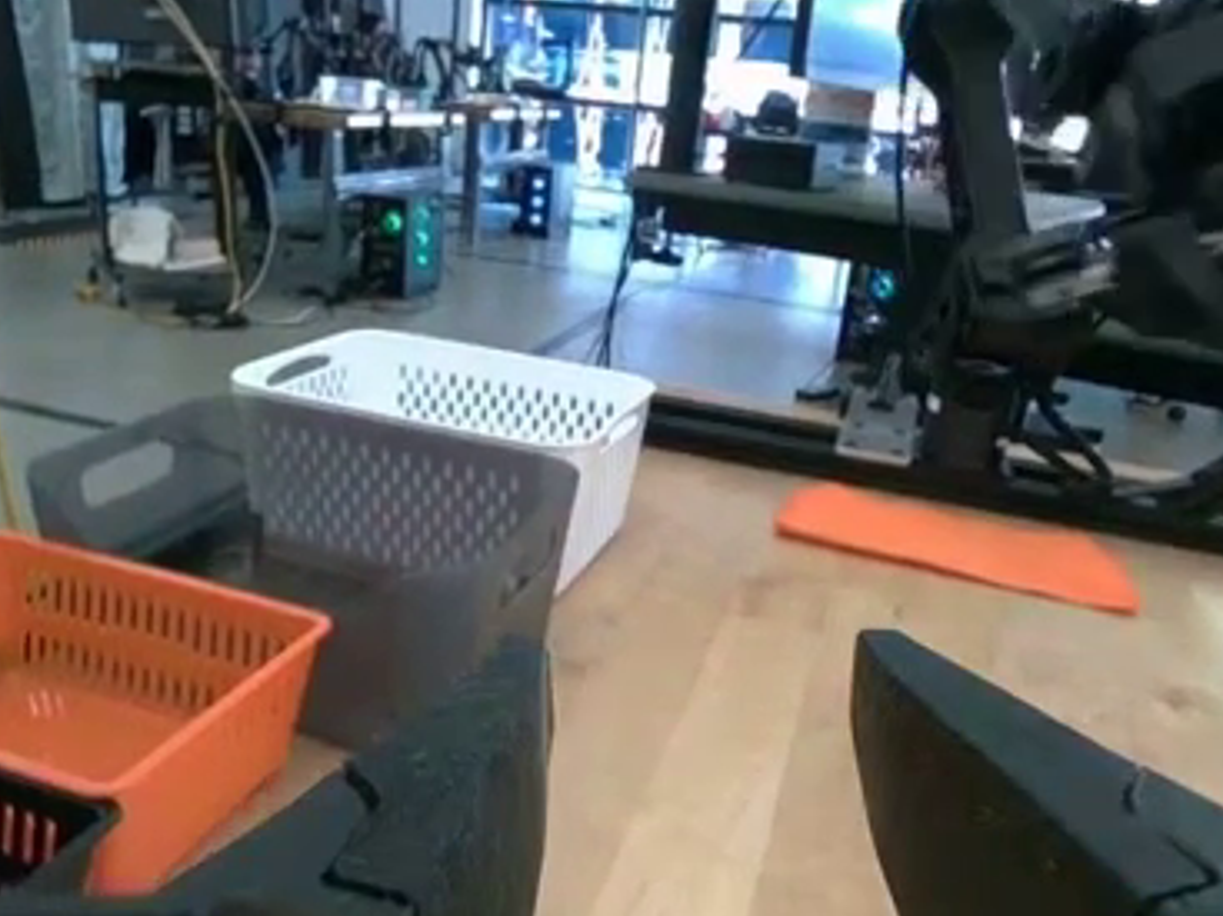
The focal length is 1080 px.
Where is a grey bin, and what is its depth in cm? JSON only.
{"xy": [391, 524], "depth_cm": 52.1}
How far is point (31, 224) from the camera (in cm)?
570.4
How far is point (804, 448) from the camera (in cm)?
74.1
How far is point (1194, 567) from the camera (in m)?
0.650
